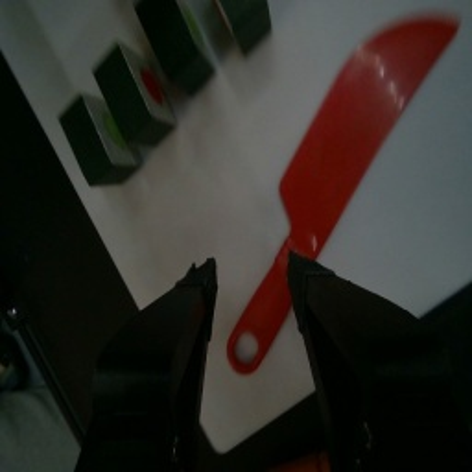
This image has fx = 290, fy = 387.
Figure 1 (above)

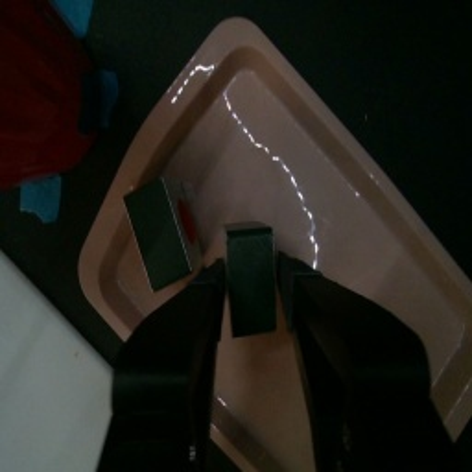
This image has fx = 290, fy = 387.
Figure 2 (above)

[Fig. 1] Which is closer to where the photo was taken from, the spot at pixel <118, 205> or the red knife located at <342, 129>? the red knife located at <342, 129>
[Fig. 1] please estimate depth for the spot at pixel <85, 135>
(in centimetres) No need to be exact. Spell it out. seventeen centimetres
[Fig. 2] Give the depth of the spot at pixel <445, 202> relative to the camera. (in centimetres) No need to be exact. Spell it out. seventeen centimetres
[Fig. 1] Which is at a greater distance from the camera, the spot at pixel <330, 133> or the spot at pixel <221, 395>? the spot at pixel <221, 395>
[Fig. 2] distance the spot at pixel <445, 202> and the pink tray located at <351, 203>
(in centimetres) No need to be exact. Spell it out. six centimetres
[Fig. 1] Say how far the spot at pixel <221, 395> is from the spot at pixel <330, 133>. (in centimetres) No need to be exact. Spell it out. fifteen centimetres
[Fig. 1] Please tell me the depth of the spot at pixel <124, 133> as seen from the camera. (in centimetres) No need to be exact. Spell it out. seventeen centimetres
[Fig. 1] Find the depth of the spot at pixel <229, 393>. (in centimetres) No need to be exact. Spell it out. twenty-one centimetres
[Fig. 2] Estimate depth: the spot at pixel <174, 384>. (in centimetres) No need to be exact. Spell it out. seven centimetres
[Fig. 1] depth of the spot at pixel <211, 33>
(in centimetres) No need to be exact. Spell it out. eighteen centimetres
